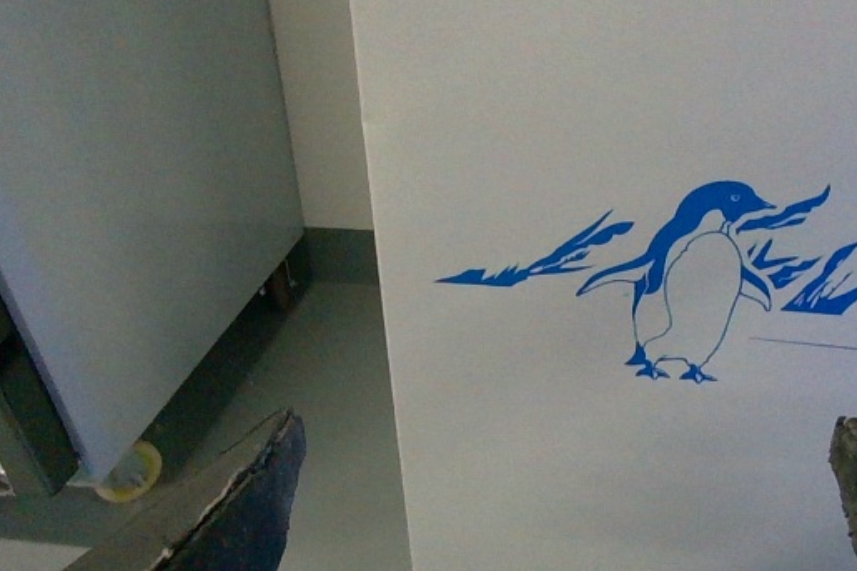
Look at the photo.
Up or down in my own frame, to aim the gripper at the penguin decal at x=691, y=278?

Move down.

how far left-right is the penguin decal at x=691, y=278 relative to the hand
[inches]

Just about 3.6in to the right.

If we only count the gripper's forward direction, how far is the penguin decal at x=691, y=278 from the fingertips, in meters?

Looks like 0.242m.

